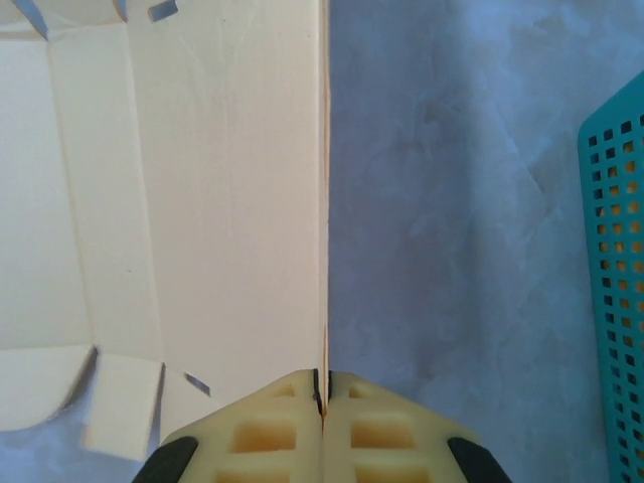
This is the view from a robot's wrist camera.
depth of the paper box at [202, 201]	6.0 inches
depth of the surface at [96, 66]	7.0 inches
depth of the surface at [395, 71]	9.2 inches
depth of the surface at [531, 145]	9.8 inches
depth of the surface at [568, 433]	9.8 inches
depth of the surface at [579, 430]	9.8 inches
